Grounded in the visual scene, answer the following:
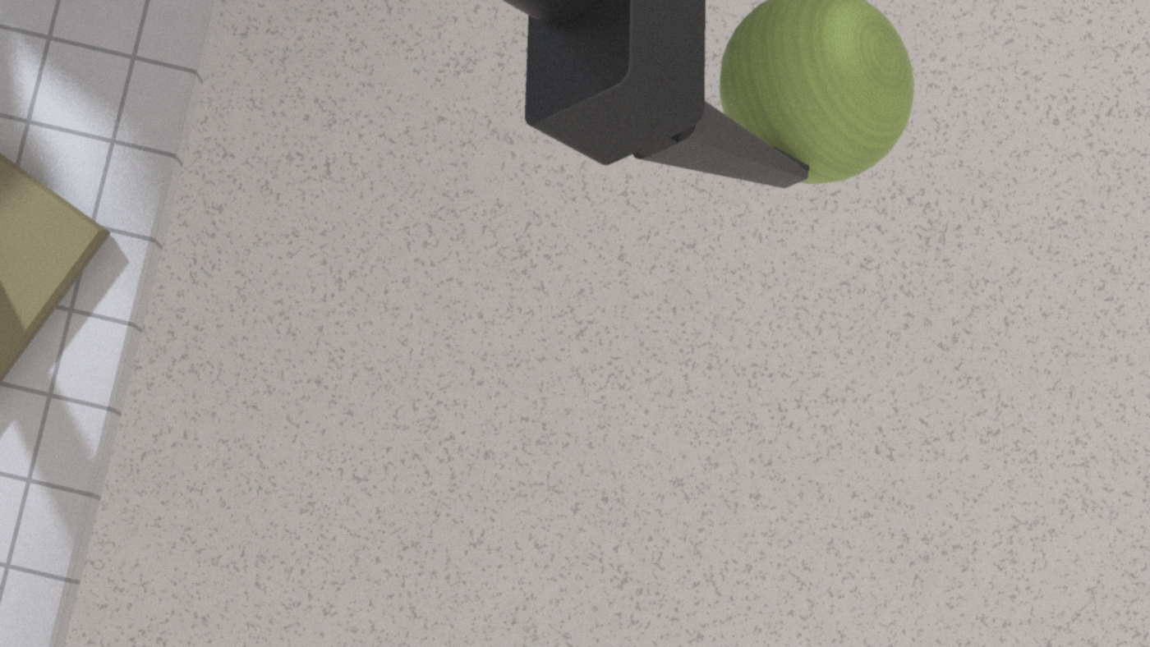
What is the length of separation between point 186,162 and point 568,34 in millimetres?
943

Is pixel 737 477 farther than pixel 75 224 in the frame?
Yes

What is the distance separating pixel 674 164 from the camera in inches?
50.66

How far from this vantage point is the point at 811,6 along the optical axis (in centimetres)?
131.5

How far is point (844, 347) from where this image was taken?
216.8 cm

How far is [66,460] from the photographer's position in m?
1.42

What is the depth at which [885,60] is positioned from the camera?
131.6cm

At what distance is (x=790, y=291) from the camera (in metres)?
2.17

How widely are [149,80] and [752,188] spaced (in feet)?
2.57

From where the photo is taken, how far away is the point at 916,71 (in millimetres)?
2183

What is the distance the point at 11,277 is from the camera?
141.5 centimetres

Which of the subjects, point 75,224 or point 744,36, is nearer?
point 744,36

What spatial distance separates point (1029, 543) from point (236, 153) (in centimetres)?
49.7

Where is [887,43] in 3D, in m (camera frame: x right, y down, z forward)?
(0.107, -0.096, 1.320)

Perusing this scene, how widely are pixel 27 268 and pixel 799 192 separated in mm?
830

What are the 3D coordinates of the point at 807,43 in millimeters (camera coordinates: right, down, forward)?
(79, -95, 1307)

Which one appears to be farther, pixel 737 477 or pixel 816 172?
pixel 737 477

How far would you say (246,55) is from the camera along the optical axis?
2183mm

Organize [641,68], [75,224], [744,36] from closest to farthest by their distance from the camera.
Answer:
[641,68], [744,36], [75,224]

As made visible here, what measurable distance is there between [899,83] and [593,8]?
0.412 feet

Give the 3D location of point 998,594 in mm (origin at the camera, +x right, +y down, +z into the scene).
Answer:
(237, 151, 2156)

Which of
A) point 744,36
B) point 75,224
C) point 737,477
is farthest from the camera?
point 737,477

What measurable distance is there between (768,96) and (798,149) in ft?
0.07
